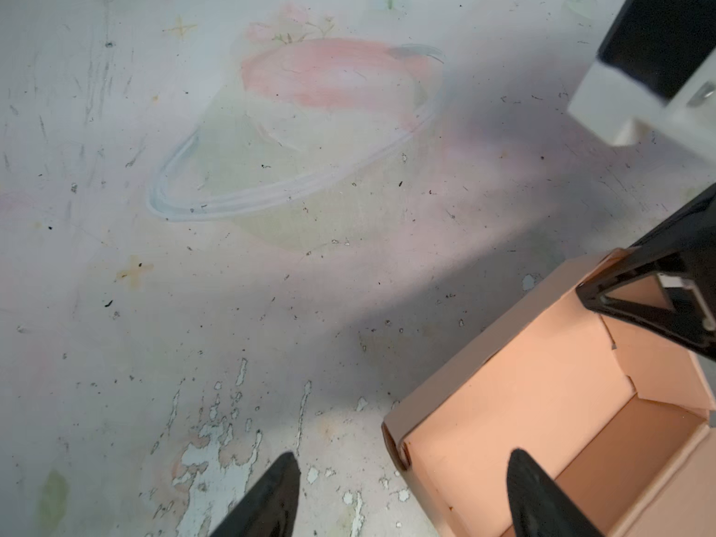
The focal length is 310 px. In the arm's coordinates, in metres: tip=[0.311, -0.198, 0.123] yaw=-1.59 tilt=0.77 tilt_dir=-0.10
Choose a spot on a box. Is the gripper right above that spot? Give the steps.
Box: pixel (568, 385)
Going straight down, the gripper lands at: (384, 424)
Offset right in the image ≈ 0.121 m
Offset up in the image ≈ 0.021 m
Image right, in the arm's axes = (cos(yaw), sin(yaw)) = (cos(-1.59), sin(-1.59)) = (-0.019, -1.000)
Image up, in the arm's axes = (-sin(yaw), cos(yaw)) = (1.000, -0.019)
Move = offset right · image right + offset up · image up = 0.121 · (-0.019, -1.000) + 0.021 · (1.000, -0.019) = (0.019, -0.121) m
Target = tip + move = (0.311, -0.198) + (0.019, -0.121) = (0.330, -0.319) m
Distance to move = √(0.019² + (-0.121)²) = 0.122 m
Lined up (within 0.02 m)? 0.122 ≥ 0.02, so no
